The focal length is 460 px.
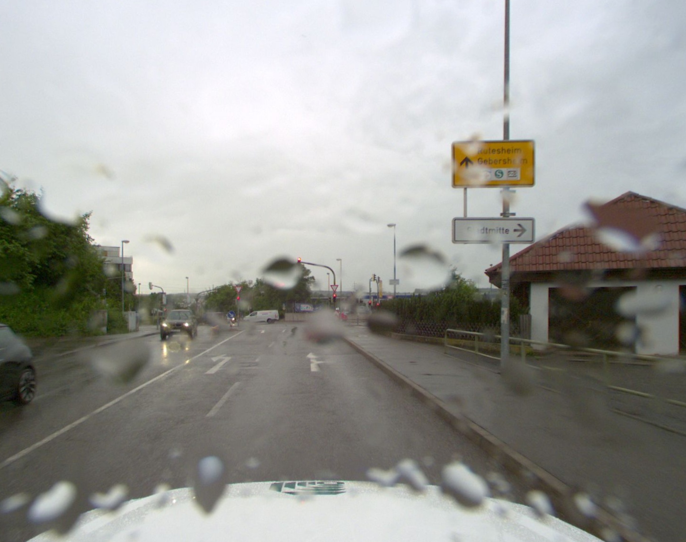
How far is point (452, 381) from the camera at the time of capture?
28.7 feet

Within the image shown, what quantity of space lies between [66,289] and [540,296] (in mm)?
27725

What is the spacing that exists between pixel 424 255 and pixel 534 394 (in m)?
3.36

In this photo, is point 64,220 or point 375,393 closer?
point 375,393

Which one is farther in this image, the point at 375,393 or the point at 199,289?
the point at 199,289

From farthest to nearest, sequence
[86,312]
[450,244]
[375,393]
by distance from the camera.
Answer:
1. [86,312]
2. [450,244]
3. [375,393]

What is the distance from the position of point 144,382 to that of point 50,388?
68.9 inches

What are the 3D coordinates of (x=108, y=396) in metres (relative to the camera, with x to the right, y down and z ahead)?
(-4.24, 2.23, 7.76)

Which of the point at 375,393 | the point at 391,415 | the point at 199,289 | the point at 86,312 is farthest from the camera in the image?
the point at 199,289

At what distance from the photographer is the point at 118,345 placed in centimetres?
1982

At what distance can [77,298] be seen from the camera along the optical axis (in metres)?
29.7

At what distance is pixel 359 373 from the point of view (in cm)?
1046

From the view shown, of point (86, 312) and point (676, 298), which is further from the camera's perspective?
point (86, 312)

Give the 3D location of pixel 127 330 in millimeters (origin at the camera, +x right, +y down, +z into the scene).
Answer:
(-16213, 4363, 32664)

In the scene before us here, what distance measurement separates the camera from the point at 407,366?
1073 cm

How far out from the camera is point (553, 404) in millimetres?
6619

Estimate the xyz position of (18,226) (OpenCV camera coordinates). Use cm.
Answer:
(-1128, -154, 1509)

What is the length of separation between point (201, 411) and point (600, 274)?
538 inches

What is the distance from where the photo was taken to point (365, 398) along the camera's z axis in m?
7.57

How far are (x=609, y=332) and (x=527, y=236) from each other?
838 cm

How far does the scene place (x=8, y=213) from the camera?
1575cm

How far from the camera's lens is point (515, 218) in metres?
9.45

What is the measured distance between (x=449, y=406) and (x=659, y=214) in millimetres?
13277
